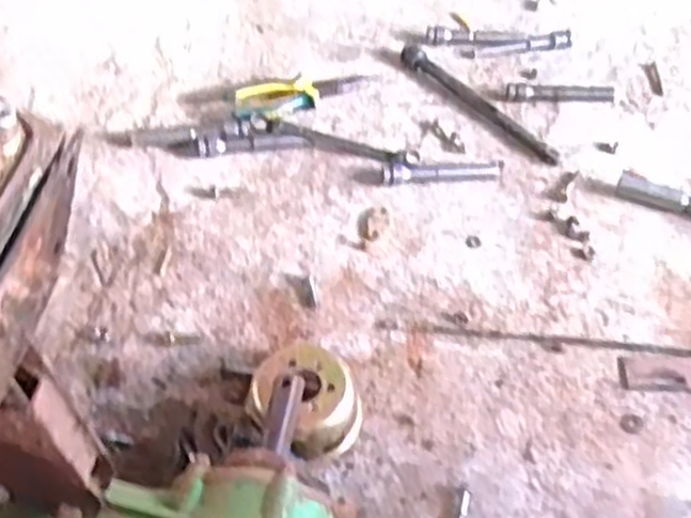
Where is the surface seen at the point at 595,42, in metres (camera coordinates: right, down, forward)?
(0.335, -0.291, 1.029)

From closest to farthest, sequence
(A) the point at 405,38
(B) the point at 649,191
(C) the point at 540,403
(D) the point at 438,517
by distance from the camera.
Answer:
(D) the point at 438,517 < (C) the point at 540,403 < (B) the point at 649,191 < (A) the point at 405,38

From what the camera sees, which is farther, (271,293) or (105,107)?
(105,107)

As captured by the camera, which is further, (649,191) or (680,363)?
(649,191)

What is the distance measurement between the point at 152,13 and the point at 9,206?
0.743 m

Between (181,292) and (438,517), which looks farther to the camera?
(181,292)

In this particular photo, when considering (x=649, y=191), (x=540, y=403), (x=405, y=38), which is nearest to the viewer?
(x=540, y=403)

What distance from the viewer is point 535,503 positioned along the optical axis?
668 mm

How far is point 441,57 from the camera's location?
1005 millimetres

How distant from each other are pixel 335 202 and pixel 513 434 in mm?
319

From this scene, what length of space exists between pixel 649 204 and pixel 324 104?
1.307 feet

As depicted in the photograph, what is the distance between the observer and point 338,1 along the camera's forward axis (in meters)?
1.073

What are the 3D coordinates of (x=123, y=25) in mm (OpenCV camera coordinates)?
(-291, -307, 1030)

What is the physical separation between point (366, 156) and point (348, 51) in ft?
0.624

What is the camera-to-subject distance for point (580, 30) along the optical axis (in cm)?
103.8

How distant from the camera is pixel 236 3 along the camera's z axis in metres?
1.063

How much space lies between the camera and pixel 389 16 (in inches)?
41.62

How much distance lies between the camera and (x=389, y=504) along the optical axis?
2.185ft

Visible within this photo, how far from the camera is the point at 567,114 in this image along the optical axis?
3.110 feet

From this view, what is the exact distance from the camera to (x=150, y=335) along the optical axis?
74.9 cm

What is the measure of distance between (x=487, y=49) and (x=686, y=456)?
569 mm

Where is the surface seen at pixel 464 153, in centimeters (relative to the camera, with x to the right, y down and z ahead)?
(14.0, -12.4, 90.6)

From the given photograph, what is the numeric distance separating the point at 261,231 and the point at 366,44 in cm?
33.9
